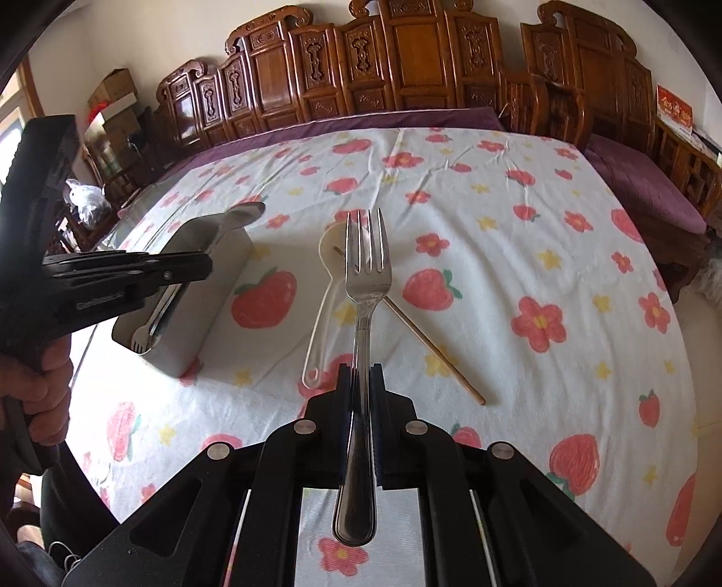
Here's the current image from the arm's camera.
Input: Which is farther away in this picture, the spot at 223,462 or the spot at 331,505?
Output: the spot at 331,505
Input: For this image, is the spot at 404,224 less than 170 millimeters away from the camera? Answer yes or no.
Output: no
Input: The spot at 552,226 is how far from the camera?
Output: 267 millimeters
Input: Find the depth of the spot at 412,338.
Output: 223 millimeters
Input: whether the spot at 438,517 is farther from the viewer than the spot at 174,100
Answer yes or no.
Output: no
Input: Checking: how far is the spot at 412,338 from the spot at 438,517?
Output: 181 millimeters
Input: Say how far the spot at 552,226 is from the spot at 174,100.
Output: 2046 millimeters
